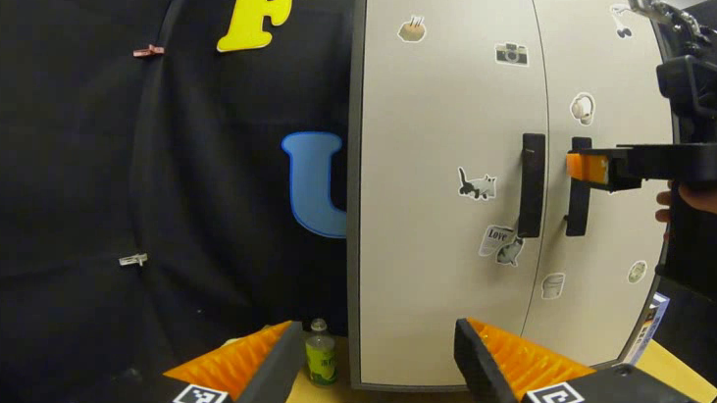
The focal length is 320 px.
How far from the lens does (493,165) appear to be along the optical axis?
0.37 meters

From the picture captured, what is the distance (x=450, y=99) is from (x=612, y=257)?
0.35m

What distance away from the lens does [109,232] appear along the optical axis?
2.190ft

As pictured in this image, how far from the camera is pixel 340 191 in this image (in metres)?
0.82

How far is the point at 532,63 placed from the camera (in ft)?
1.12

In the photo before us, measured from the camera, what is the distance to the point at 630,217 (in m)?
0.33

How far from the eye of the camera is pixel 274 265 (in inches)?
34.00

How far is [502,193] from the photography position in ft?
1.24

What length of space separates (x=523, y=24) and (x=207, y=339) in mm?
1255

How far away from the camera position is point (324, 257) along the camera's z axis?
85.7 cm

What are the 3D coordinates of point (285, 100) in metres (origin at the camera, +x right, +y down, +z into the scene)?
(-0.197, -0.302, 0.782)

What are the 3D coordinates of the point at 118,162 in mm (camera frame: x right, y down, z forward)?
(-678, -107, 688)

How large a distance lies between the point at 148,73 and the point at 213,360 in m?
1.00

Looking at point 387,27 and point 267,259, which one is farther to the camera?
point 267,259

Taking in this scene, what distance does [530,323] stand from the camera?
1.327ft

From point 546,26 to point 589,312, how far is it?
504 millimetres

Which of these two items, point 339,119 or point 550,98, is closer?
point 550,98

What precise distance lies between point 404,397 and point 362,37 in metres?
0.80

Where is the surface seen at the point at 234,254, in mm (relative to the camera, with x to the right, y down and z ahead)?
(-360, 179, 857)

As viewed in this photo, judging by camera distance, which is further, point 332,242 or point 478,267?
point 332,242

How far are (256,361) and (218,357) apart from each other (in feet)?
0.05
